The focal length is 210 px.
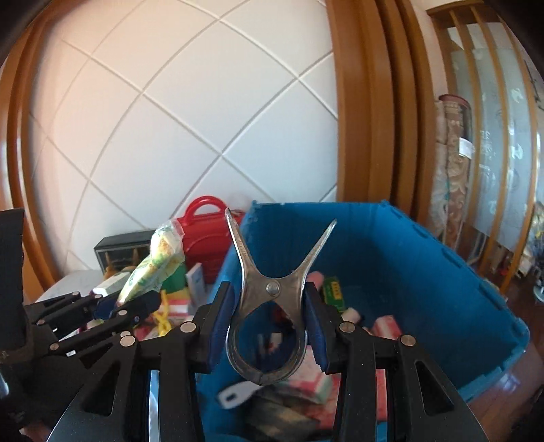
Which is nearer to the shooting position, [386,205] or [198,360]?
[198,360]

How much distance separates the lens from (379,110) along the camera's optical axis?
563mm

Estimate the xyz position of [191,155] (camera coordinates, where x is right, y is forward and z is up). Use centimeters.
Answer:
(-26.7, 66.9, 27.0)

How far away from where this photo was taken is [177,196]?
0.716 meters

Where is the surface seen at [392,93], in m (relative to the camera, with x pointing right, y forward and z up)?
(0.443, 0.531, 0.495)

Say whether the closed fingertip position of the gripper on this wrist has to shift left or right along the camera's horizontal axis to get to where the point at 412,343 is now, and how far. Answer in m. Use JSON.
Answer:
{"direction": "right", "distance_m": 0.056}

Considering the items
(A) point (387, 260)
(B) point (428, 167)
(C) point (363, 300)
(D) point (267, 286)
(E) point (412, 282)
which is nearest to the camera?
(D) point (267, 286)

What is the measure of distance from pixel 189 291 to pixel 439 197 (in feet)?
3.605

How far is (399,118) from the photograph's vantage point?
1.955 ft

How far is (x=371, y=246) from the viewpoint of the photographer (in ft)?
1.915

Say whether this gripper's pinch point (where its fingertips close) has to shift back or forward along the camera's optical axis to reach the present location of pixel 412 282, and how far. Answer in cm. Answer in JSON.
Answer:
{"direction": "forward", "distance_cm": 23.8}

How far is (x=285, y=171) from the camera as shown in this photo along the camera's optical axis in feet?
2.463

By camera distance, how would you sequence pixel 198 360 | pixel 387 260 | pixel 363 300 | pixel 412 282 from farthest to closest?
pixel 363 300, pixel 387 260, pixel 412 282, pixel 198 360

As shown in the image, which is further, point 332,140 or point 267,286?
point 332,140

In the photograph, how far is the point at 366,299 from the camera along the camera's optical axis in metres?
0.578

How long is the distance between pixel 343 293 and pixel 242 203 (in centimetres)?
47.5

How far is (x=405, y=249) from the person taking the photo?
16.05 inches

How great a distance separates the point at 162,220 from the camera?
29.19 inches

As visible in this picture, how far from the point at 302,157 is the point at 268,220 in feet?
1.030

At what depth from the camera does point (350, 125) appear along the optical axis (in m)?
0.612

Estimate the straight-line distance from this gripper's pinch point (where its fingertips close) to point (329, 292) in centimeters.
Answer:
48.2

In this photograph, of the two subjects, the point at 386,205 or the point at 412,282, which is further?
the point at 386,205

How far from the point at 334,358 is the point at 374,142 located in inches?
29.94

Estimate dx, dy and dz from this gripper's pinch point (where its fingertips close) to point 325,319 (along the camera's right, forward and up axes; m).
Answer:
(0.024, -0.044, -0.002)

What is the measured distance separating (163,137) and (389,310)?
2.876 ft

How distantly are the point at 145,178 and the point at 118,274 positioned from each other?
0.372m

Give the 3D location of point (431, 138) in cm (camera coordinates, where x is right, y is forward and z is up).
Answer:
(68.4, 62.1, 39.4)
